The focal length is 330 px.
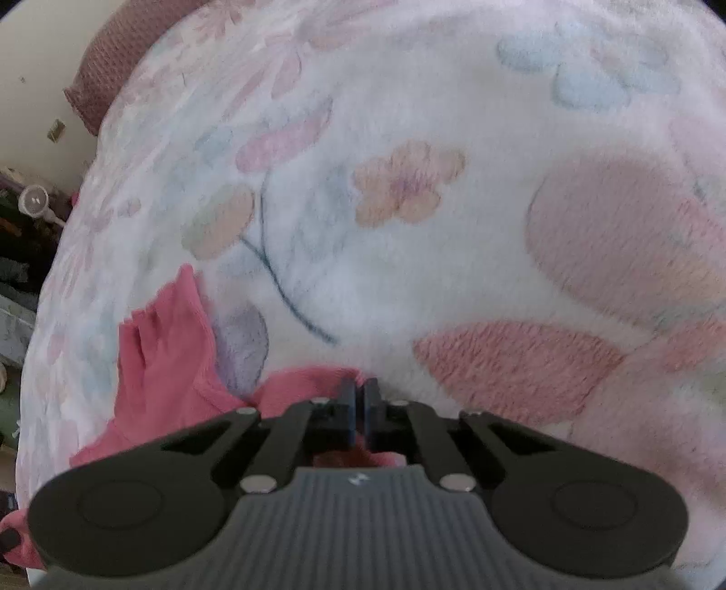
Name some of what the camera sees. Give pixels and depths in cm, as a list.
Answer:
- fluffy flowered blanket (408, 282): 16.6 cm

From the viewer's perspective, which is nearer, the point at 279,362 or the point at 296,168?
the point at 279,362

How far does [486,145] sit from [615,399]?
0.484ft

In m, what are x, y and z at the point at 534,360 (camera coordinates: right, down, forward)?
(0.073, 0.022, 0.125)

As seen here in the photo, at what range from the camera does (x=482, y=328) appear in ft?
0.461

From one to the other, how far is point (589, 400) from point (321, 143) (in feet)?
0.797

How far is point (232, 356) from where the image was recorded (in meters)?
0.207

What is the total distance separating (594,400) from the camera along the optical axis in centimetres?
10.6

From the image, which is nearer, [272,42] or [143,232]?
[143,232]

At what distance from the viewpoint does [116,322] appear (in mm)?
333

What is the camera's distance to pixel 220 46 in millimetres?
665

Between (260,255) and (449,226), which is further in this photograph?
(260,255)

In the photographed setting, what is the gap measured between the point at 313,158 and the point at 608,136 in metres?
0.203

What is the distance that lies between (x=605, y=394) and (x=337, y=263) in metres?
0.152

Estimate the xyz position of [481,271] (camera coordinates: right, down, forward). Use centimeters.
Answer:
(5.7, -1.6, 14.9)

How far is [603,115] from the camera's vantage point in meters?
0.130

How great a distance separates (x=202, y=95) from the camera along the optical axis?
19.46 inches

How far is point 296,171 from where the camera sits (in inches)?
9.45
